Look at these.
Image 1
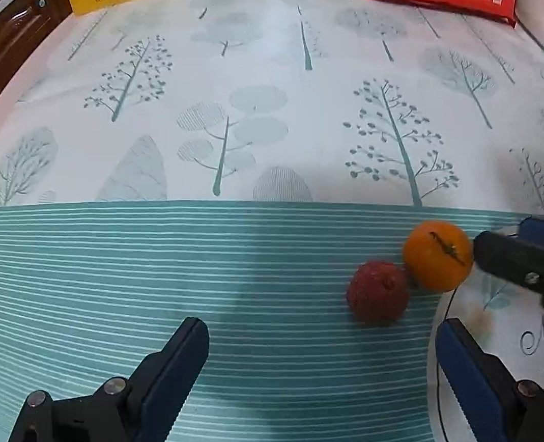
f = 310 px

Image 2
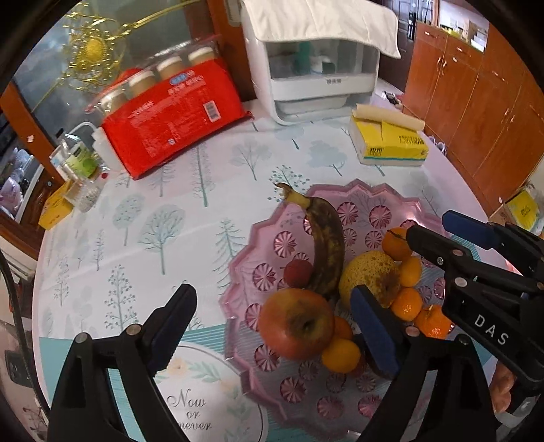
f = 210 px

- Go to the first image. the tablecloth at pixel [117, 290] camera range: 16.3cm
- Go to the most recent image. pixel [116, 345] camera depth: 5.7cm
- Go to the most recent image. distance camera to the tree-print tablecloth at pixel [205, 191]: 33.7cm
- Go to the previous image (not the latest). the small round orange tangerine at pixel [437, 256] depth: 13.7cm
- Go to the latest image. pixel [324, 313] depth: 15.6cm
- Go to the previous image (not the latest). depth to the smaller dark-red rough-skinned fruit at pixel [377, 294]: 13.5cm
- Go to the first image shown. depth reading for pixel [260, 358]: 14.7cm
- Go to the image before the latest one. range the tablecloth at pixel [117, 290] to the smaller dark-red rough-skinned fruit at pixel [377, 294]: 14.2cm
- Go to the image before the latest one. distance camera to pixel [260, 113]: 21.9cm
